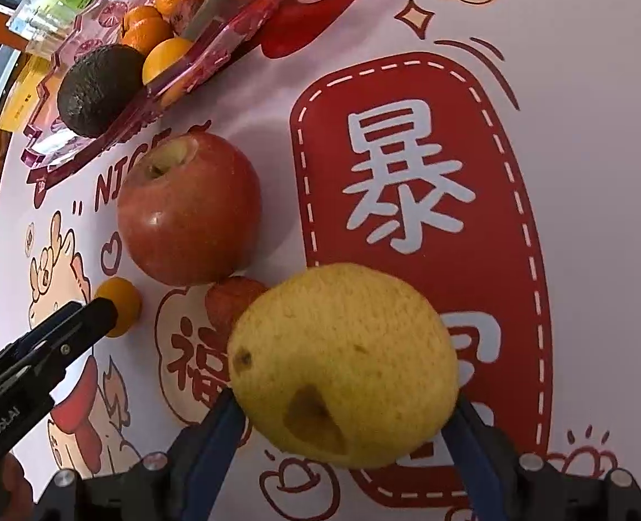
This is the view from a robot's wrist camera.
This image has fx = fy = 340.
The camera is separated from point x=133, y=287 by 0.18 meters.
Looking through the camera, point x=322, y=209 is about 0.15 meters away.
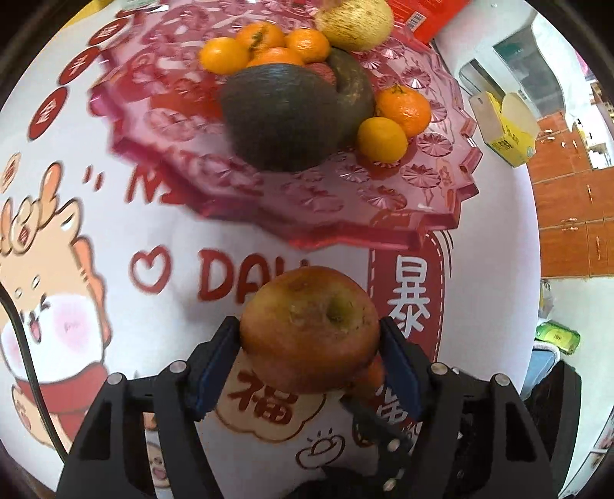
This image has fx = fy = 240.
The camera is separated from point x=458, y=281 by 0.21 meters.
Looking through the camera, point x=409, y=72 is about 0.16 meters away.
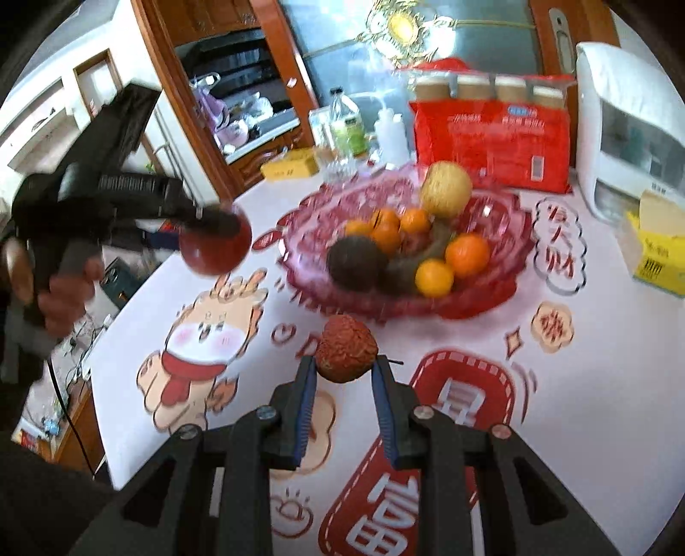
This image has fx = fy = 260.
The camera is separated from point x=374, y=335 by 0.25 meters.
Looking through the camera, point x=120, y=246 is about 0.17 meters away.
